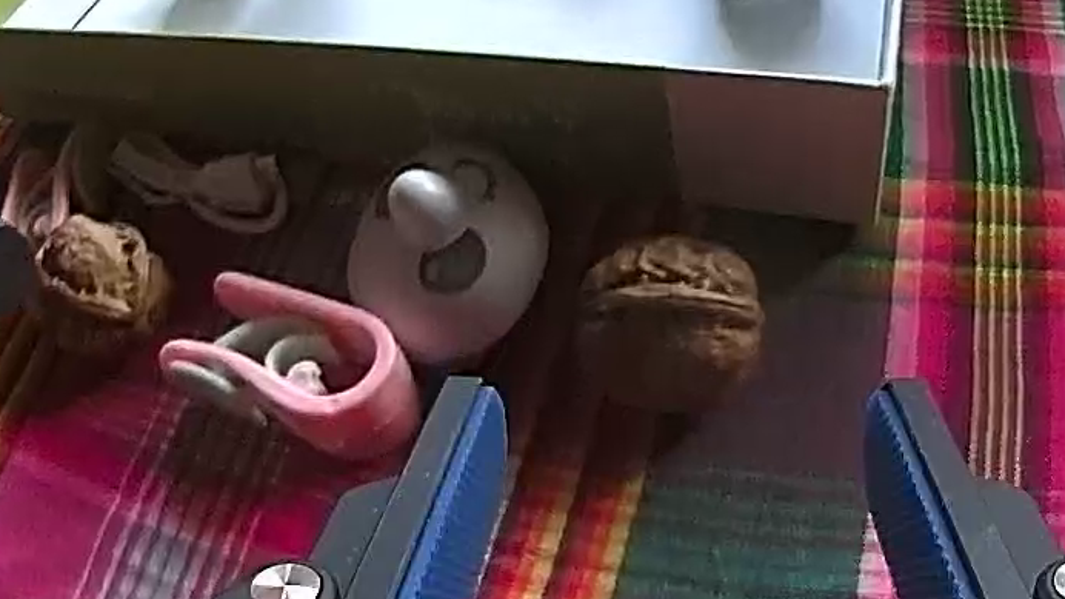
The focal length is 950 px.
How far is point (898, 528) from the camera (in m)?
0.097
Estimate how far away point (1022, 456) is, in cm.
14.1
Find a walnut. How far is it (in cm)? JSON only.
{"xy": [668, 310], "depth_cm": 14.2}
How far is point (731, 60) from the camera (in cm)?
20.8
